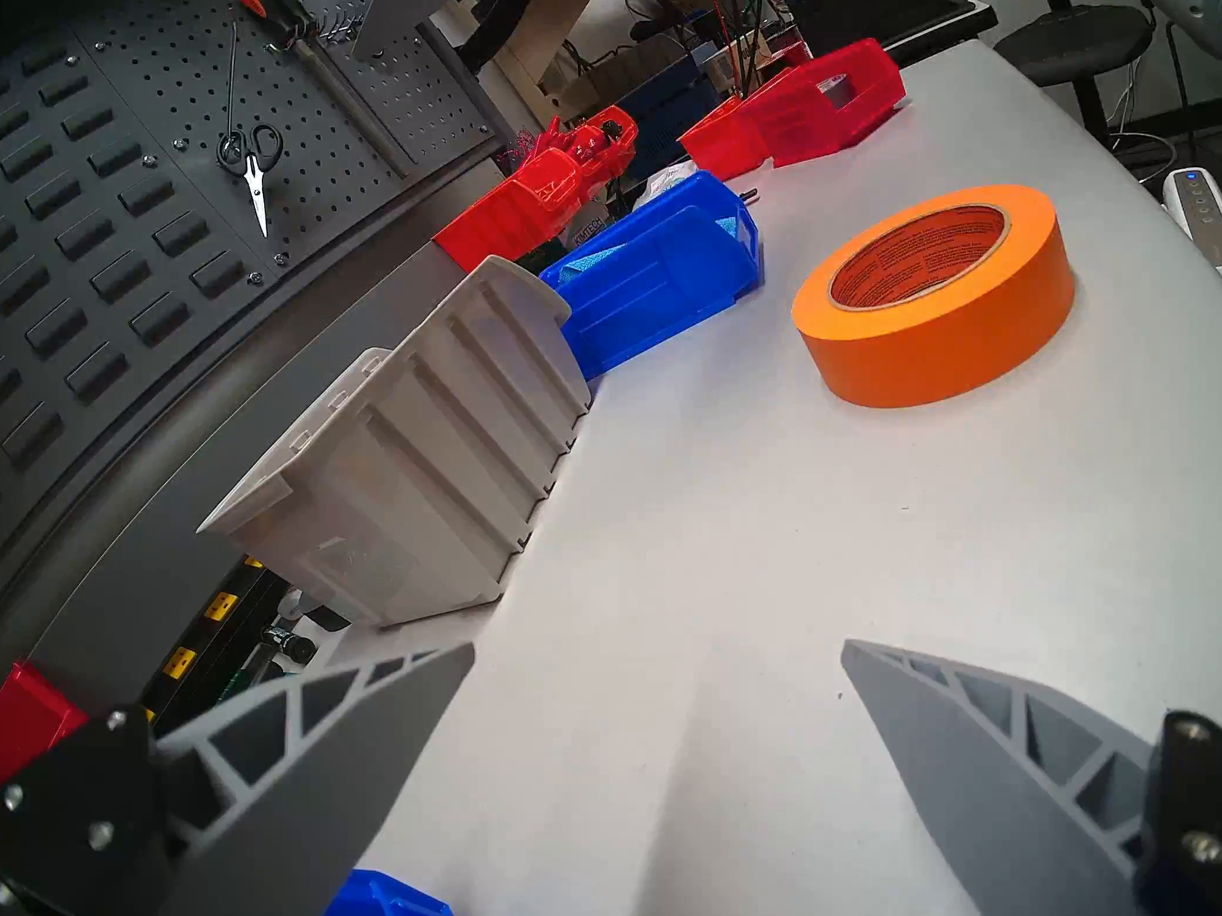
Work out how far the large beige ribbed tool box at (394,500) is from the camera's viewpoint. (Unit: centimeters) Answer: ~26.3 cm.
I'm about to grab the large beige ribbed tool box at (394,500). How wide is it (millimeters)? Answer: ~234 mm.
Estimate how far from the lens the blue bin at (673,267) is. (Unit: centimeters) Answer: ~39.2 cm.
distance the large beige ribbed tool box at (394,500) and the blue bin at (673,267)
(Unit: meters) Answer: ~0.250 m.
